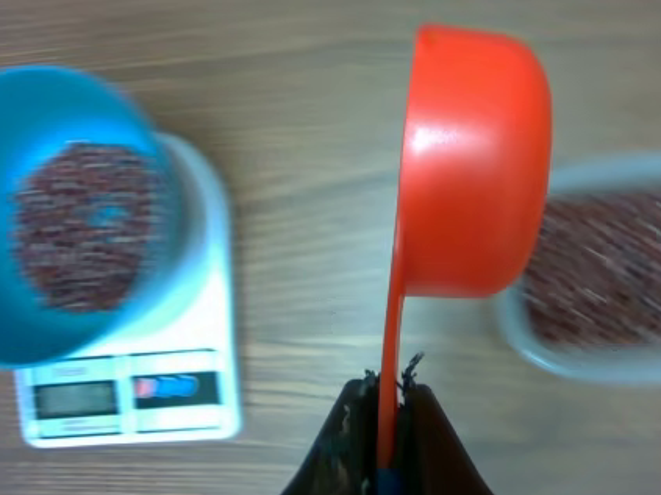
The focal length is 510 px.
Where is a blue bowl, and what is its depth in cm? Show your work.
Position in the image: (2, 125)
Edge pixels: (42, 67), (42, 361)
Apparent span = 361 − 67 = 294 px
Physical span ≈ 16.5 cm
Depth = focal length × physical span ÷ apparent span = 510 × 16.5 ÷ 294 = 28.6 cm
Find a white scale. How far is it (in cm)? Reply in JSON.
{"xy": [144, 389], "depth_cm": 34.5}
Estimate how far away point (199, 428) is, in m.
0.342
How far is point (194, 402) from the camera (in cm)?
34.2
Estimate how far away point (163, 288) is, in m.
0.309
